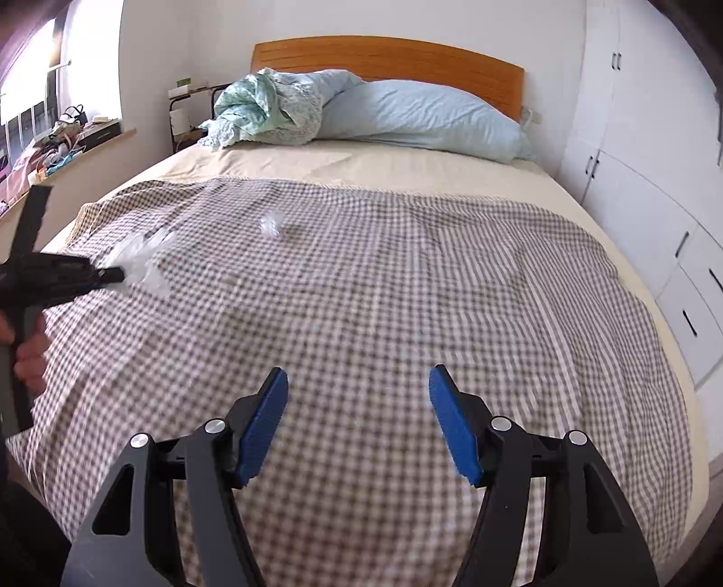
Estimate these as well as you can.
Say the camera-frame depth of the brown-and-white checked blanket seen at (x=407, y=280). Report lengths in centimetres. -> 38.9 centimetres
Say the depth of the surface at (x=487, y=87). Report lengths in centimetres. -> 118.0 centimetres
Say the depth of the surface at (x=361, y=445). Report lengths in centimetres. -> 22.4 centimetres
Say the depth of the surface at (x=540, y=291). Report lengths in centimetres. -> 38.3 centimetres
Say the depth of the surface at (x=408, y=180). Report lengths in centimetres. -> 69.5 centimetres
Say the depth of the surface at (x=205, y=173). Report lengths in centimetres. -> 71.4 centimetres
